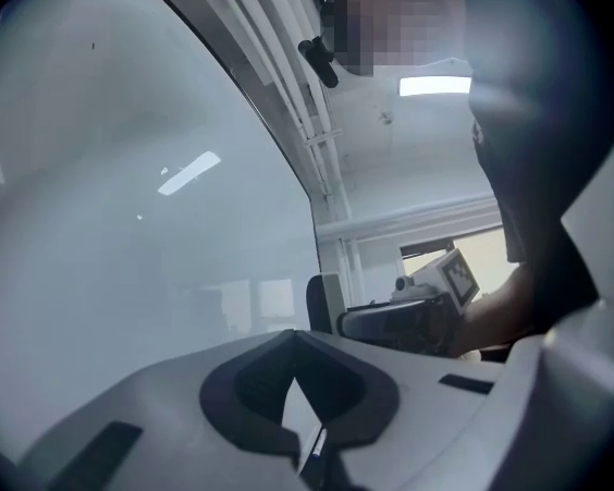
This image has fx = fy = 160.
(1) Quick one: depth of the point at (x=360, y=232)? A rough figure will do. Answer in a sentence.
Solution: Looking through the camera, the point at (x=360, y=232) is about 2.1 metres away.
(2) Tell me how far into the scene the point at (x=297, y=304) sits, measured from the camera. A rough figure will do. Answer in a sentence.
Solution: In camera coordinates, the point at (x=297, y=304) has a depth of 0.4 metres.
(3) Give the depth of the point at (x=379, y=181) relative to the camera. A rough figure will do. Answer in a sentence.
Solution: The z-distance from the camera to the point at (x=379, y=181) is 2.4 metres.
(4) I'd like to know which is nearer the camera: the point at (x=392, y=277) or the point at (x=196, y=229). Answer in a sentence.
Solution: Of the point at (x=392, y=277) and the point at (x=196, y=229), the lower depth value goes to the point at (x=196, y=229).
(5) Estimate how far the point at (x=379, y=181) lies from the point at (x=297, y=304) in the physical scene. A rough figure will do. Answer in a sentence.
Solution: The Euclidean distance from the point at (x=297, y=304) to the point at (x=379, y=181) measures 2.6 metres.
